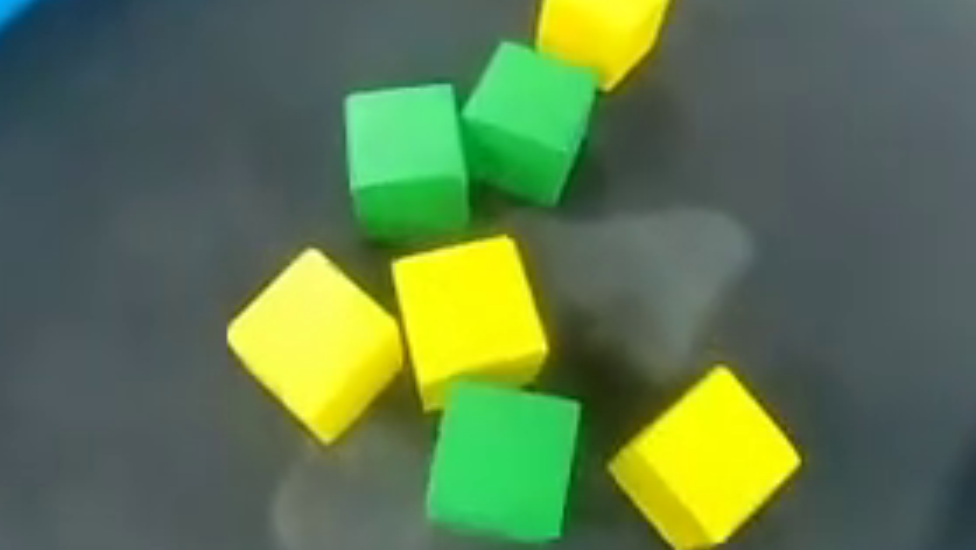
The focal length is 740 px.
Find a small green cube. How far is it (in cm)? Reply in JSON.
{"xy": [505, 453], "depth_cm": 15.6}
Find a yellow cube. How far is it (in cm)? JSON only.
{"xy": [320, 341], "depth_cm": 16.2}
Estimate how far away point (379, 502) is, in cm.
18.0
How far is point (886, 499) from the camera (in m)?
0.189
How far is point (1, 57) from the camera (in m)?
0.218
